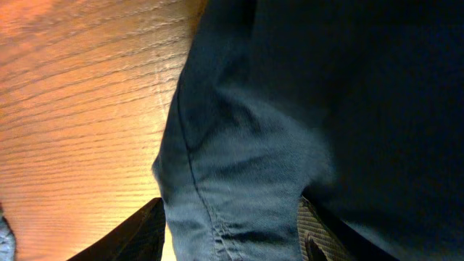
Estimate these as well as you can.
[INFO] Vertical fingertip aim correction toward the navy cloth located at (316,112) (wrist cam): up
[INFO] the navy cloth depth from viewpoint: 2.8in
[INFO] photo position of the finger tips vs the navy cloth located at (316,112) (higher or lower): lower
